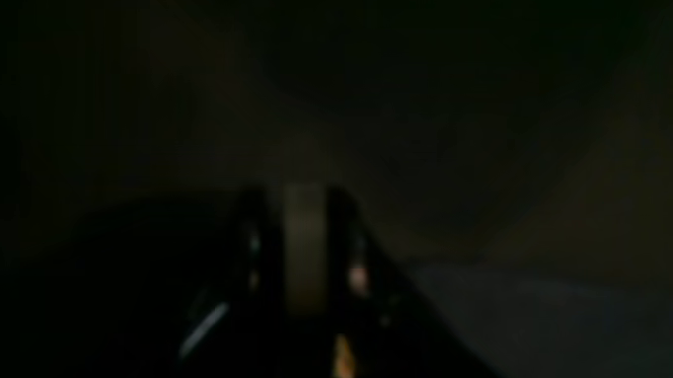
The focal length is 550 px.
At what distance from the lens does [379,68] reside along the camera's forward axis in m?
0.142

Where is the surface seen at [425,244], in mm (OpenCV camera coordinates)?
(23, 15, 148)

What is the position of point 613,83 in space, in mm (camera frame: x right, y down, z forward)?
(78, -29, 168)

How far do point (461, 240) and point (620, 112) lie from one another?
62 millimetres

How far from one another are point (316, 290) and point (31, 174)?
0.222 ft

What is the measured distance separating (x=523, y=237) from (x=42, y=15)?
132 millimetres

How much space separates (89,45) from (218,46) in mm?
28

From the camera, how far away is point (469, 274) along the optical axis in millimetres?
156

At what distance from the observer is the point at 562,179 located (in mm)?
163

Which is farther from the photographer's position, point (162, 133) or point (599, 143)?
point (599, 143)

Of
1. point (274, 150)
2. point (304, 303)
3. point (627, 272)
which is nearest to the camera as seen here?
point (304, 303)

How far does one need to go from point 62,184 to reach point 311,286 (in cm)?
6.1

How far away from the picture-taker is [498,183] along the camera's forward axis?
156 mm

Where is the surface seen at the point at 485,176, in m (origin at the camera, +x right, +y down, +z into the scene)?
(0.040, -0.003, 0.154)

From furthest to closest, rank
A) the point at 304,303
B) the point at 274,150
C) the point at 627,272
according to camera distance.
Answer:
the point at 627,272, the point at 274,150, the point at 304,303

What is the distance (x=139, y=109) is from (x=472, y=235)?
0.092 metres

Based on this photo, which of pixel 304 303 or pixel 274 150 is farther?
pixel 274 150

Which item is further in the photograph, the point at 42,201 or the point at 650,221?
the point at 650,221

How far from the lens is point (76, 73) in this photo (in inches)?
4.60

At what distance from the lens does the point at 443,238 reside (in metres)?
0.150

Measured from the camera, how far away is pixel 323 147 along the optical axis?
137 millimetres

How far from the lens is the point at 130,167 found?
0.121m

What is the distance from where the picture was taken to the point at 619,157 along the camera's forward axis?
17.0 cm
